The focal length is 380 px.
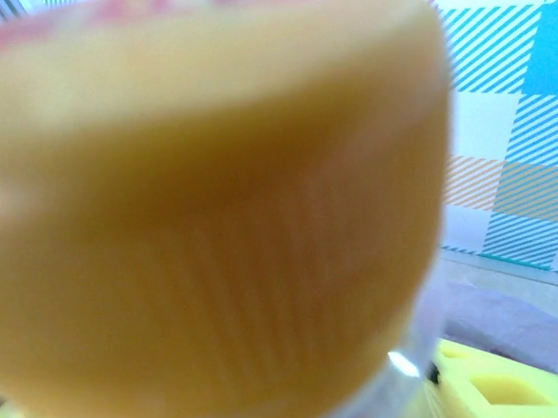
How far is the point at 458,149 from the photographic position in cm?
46.0

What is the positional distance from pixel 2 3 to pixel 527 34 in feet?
2.526

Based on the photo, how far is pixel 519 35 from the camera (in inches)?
13.80

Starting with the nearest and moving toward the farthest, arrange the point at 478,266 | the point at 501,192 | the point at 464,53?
the point at 464,53 → the point at 501,192 → the point at 478,266

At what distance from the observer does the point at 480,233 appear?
1.765 ft

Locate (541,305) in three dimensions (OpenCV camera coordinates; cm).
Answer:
(34.2, 12.5, 47.7)

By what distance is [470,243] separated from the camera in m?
0.558

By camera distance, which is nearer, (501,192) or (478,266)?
(501,192)

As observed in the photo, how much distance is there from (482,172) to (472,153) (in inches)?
1.27

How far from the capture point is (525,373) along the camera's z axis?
0.067 meters

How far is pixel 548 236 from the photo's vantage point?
488 millimetres

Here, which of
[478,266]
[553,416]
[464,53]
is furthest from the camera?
[478,266]

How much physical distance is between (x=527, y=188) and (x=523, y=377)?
472 millimetres

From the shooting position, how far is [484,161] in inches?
18.00

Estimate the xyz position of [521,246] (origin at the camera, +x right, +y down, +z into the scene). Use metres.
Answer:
(0.342, 0.052, 0.519)

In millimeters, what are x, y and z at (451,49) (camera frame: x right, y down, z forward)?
(180, -165, 386)

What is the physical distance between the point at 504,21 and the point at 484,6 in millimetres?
24

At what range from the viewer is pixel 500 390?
65 mm

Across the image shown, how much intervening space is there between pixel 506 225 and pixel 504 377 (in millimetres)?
517

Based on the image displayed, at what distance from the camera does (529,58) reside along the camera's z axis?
360 millimetres

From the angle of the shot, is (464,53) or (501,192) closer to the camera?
(464,53)

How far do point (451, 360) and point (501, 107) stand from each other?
16.29 inches
